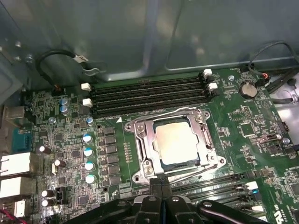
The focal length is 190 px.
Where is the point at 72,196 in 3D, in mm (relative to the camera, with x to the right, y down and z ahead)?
(-73, 80, 176)

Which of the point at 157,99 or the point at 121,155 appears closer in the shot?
the point at 121,155

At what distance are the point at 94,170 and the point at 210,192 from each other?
119 mm

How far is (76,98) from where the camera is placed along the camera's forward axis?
0.713 ft

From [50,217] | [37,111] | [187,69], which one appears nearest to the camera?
[50,217]

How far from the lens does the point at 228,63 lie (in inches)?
9.78

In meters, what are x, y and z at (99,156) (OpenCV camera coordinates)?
(-0.051, 0.045, 0.193)

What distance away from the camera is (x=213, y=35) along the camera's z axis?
0.635 ft

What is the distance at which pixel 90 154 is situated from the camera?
0.185 metres

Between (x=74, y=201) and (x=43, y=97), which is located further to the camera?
(x=43, y=97)

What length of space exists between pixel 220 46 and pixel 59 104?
196mm

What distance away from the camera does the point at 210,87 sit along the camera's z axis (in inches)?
8.68

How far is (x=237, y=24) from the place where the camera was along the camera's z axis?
18.6 cm

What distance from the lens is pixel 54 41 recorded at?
0.163 meters

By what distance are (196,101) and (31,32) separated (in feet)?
0.586

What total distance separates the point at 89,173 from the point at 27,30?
0.453 feet

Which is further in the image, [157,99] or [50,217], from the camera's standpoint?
[157,99]

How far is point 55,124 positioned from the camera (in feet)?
0.663

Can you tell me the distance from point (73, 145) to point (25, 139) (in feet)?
0.155

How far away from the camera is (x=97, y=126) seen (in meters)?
0.206

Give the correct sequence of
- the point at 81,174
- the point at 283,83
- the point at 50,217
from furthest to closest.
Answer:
1. the point at 283,83
2. the point at 81,174
3. the point at 50,217

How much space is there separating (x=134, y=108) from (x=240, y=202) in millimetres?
147

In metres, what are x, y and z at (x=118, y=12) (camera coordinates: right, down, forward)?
(-0.025, -0.083, 0.151)
